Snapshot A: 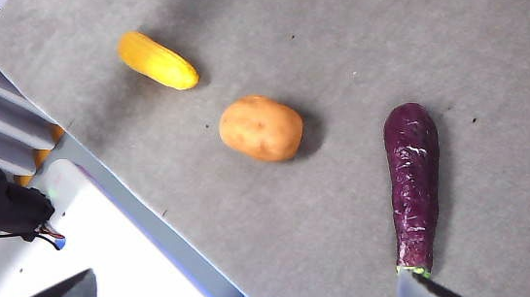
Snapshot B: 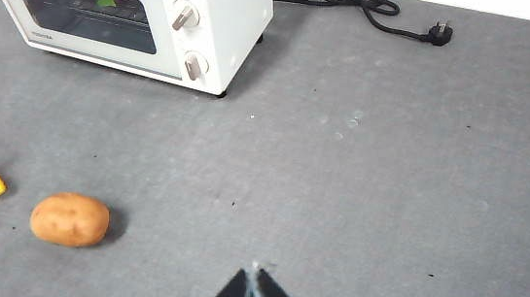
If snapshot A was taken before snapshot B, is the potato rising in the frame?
No
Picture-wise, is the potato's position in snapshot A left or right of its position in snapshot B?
Right
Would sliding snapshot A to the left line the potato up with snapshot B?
Yes
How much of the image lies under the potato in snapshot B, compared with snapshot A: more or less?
Less
